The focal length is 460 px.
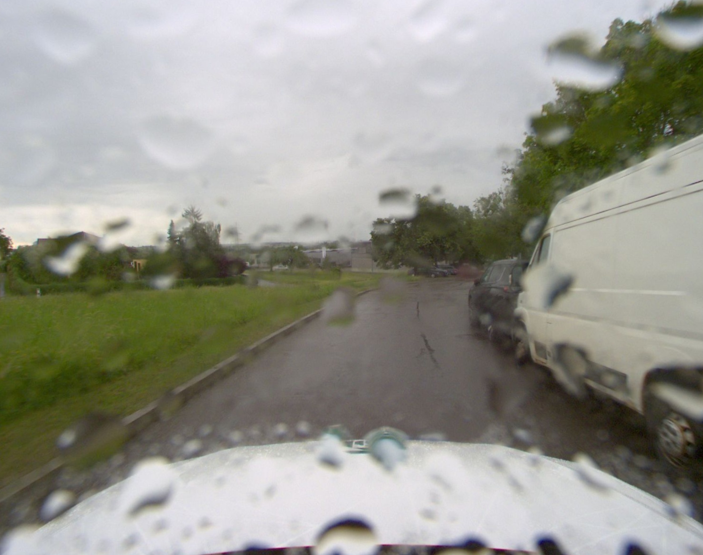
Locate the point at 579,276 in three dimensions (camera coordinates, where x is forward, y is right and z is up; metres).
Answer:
(4.71, 2.36, 0.02)

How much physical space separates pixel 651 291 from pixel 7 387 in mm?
5903

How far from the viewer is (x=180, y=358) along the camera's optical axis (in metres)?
7.42

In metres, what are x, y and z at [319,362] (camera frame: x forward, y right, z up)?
(7.59, -0.53, -1.38)

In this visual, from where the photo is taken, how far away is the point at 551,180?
9052mm

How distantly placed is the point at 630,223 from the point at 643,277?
1.66 feet

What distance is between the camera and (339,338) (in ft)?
33.1

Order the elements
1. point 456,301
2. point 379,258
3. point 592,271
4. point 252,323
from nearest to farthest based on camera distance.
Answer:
point 592,271, point 252,323, point 456,301, point 379,258

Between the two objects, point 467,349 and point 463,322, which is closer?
point 467,349

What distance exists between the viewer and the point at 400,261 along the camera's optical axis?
179ft

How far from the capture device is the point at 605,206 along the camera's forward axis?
4.30 metres

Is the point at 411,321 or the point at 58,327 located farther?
the point at 411,321

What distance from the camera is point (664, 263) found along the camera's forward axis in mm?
3319

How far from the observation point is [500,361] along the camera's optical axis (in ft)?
25.0

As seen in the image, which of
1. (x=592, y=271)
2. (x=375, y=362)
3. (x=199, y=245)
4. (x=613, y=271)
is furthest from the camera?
(x=199, y=245)

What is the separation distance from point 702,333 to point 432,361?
4.78 metres

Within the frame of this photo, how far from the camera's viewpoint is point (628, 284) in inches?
149

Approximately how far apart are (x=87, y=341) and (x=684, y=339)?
6.55m

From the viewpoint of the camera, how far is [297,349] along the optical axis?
903 cm

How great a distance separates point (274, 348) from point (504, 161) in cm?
1186

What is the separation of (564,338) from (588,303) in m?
0.67

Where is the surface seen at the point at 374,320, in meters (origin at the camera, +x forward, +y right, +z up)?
(13.56, 0.68, -1.23)

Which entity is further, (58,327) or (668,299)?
(58,327)
